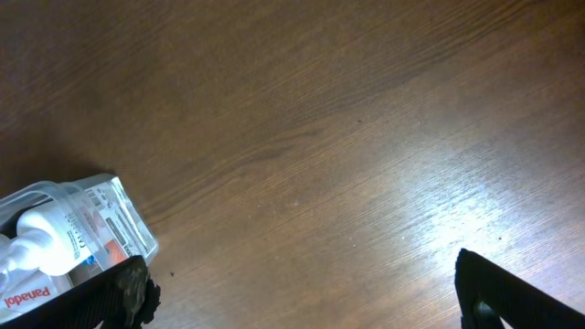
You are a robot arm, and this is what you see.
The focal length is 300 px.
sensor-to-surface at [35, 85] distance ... 32 centimetres
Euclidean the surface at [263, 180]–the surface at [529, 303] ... 29 centimetres
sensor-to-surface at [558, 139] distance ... 33 centimetres
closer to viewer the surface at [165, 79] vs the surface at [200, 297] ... the surface at [165, 79]
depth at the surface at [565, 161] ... 34 centimetres
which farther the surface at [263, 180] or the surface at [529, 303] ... the surface at [263, 180]
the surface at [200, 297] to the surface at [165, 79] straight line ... 26 centimetres
